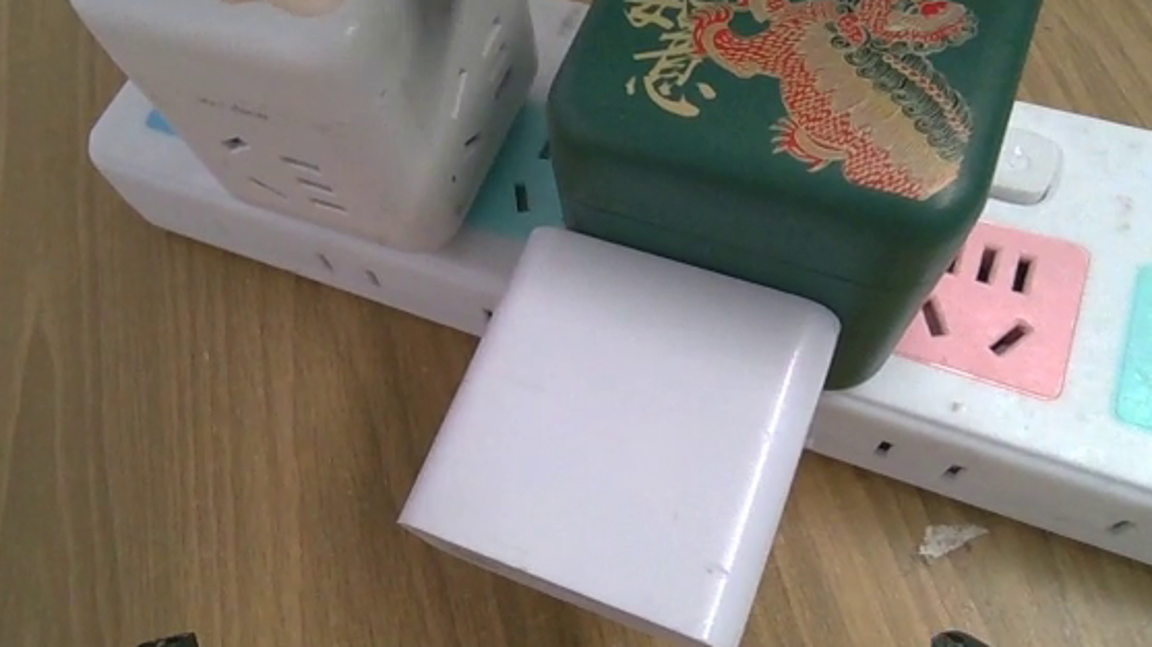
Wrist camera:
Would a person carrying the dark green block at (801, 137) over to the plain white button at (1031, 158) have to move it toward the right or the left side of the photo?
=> Right.
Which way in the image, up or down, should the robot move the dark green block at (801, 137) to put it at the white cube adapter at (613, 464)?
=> Down.
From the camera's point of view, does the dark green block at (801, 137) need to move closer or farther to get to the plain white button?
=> Farther.
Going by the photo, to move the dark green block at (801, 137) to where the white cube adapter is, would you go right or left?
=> Left.
